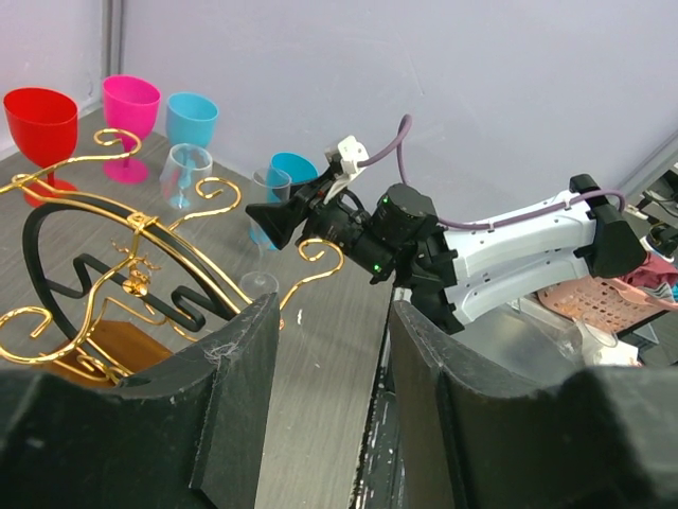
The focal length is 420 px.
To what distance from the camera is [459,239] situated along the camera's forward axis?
53.7 cm

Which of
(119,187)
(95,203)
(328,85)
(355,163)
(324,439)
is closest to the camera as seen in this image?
(95,203)

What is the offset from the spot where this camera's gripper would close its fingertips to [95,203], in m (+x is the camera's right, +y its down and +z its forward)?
(-0.196, -0.060, 0.186)

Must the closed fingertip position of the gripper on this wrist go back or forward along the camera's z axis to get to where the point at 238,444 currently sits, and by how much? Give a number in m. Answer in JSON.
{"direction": "back", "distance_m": 0.060}

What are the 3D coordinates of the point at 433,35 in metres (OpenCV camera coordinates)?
(0.161, -0.376, 0.700)

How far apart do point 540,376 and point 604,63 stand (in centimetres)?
58.2

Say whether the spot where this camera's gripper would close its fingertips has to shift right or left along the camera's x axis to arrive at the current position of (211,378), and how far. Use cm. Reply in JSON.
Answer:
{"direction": "left", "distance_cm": 2.1}

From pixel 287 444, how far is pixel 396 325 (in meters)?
0.488

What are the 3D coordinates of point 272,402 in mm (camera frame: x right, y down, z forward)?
(-94, 205, 581)

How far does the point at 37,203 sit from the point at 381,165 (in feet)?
2.024

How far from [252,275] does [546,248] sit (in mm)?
455

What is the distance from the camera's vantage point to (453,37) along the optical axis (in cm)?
69.4

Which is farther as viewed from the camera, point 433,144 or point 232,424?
point 433,144

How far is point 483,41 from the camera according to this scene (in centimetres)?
68.9

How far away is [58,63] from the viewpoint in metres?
0.732

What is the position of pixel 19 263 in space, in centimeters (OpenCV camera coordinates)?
(-44.3, 1.0, 56.8)

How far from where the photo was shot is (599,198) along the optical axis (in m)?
0.505

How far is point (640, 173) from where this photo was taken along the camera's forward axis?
748 mm

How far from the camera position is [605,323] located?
967mm

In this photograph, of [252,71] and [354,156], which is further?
[252,71]

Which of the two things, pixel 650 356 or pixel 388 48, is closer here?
pixel 388 48

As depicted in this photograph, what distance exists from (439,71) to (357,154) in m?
0.360

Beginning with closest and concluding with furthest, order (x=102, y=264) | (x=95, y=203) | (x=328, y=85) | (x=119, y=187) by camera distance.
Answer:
(x=95, y=203), (x=102, y=264), (x=119, y=187), (x=328, y=85)

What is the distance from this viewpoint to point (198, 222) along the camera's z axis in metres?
0.750

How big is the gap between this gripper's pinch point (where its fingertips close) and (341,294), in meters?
0.625

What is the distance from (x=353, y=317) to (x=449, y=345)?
0.654 metres

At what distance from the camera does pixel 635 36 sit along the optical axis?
0.636 metres
